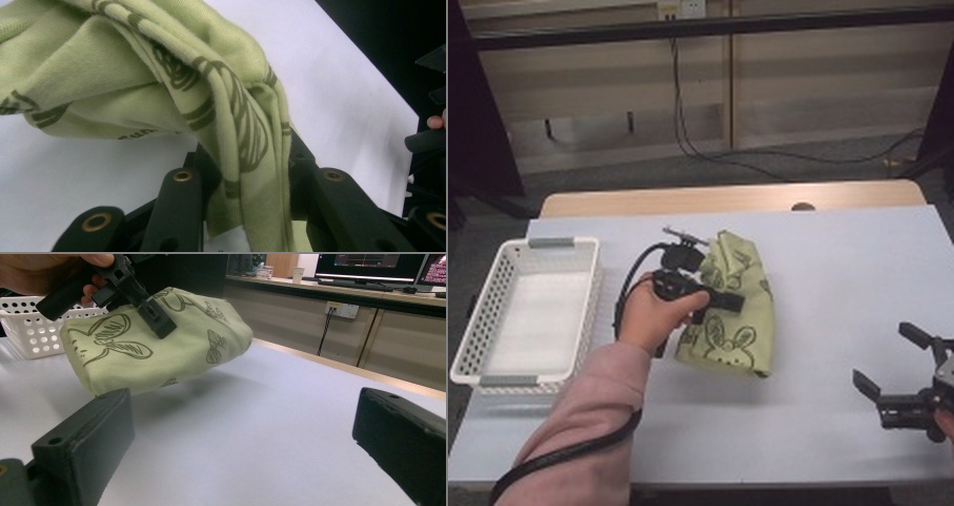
Measured from the camera, the cloth at 158,67 is 6.9 cm away.
The distance of the cloth at 158,67 from point 142,59 is about 0.6 cm.
Along the camera's viewing axis, point 241,19 is 28.0 cm out.
The picture puts point 42,95 at a depth of 6.9 cm.
The picture puts point 57,179 at a depth of 13.7 cm.
From where the picture was taken, point 142,59 is about 7.0 cm away.
Of point 0,77 and point 285,59, the one nearer the lens is point 0,77.
Point 270,11 sits 31.9 cm from the camera.
